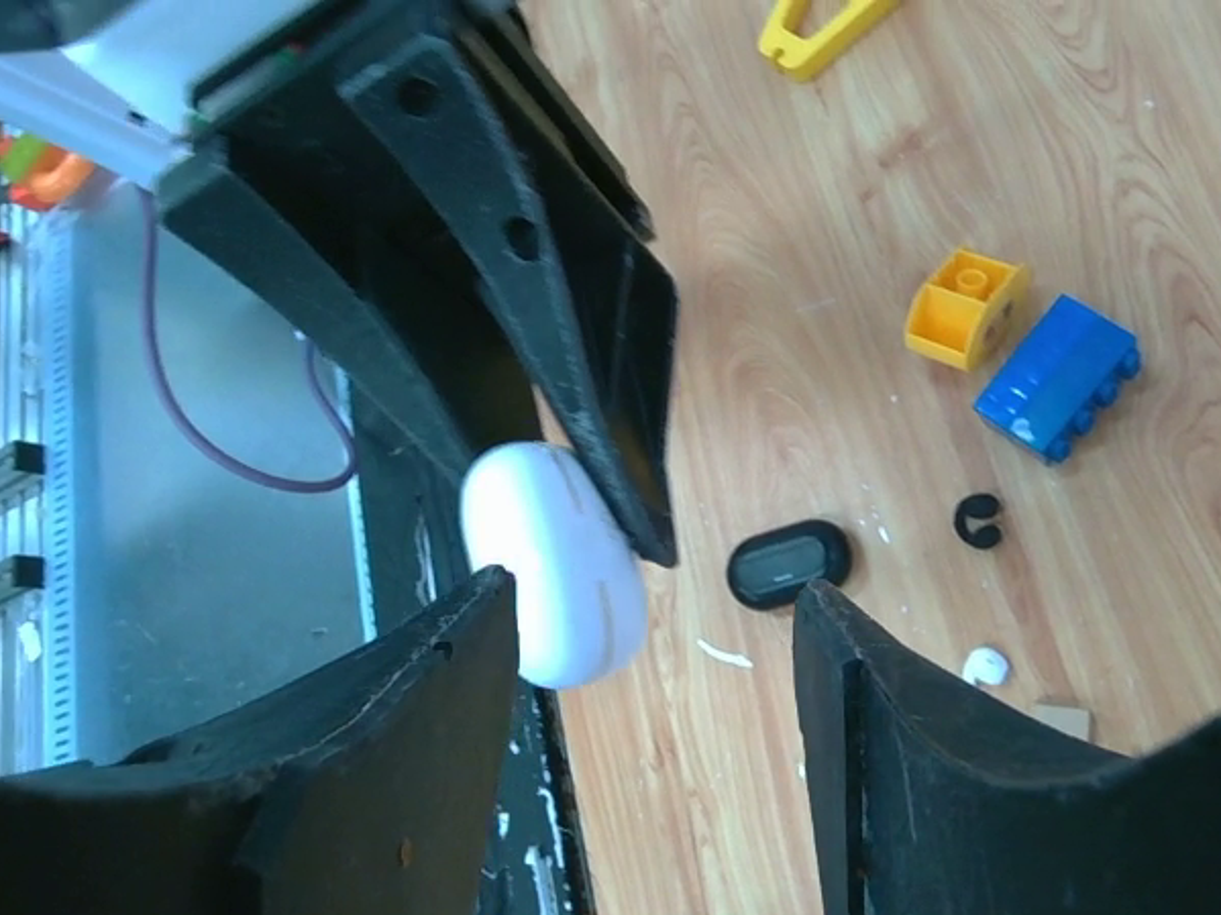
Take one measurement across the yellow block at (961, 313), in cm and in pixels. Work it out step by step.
Physical size ≈ 5.7 cm
Endpoints: (936, 359), (992, 257)
Size in the image = √((992 − 936)² + (359 − 257)²) = 116 px
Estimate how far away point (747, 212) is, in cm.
51.1
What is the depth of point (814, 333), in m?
0.48
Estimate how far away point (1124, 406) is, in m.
0.40
